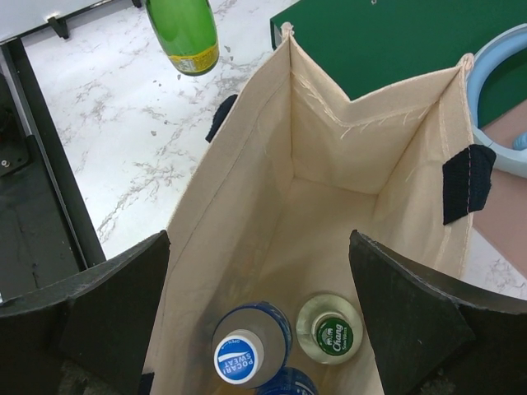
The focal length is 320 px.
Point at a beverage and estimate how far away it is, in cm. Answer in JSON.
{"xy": [328, 321], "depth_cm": 24.2}
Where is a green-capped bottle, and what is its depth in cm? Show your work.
Location: (184, 25)
Edge pixels: (160, 42), (214, 24)
Size in pixels = sqrt((214 - 160)**2 + (42 - 24)**2) = 57 px
True size ~ 6.5 cm
Distance from the camera = focal length * true size / size in pixels = 320 * 6.5 / 57 = 36.5 cm
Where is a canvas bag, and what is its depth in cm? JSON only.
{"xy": [305, 166], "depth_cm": 39.1}
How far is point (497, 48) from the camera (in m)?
0.392
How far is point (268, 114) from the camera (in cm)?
24.1
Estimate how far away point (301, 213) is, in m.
0.433
